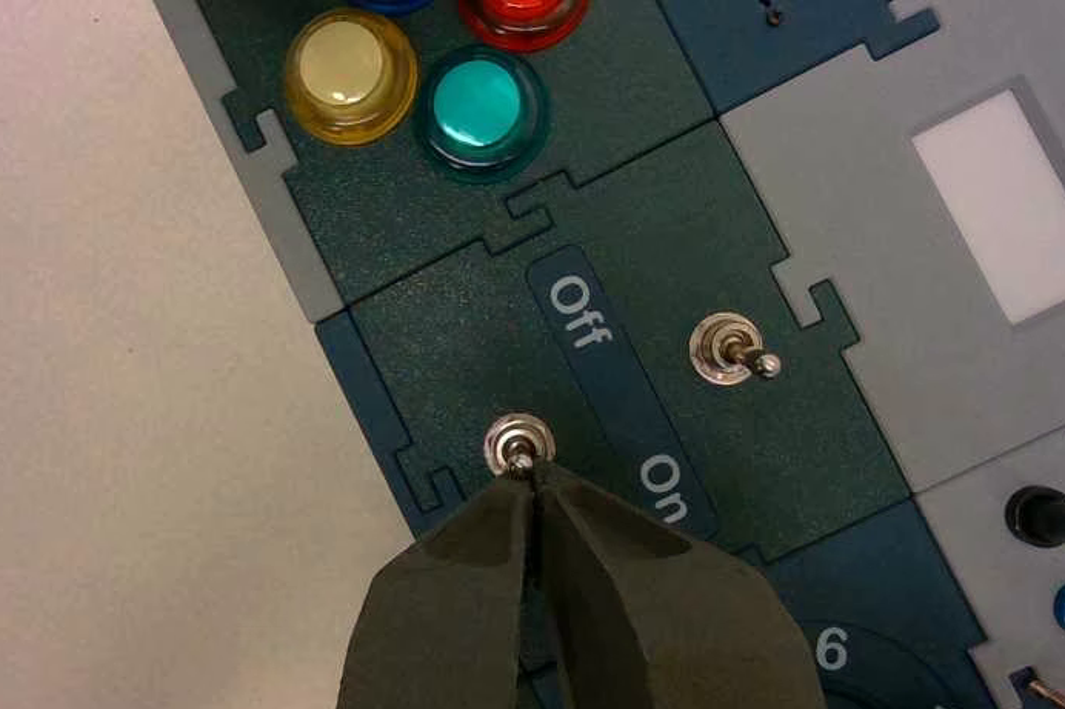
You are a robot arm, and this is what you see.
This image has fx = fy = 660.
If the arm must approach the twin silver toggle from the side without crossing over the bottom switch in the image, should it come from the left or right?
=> right
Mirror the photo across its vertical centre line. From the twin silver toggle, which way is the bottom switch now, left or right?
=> right
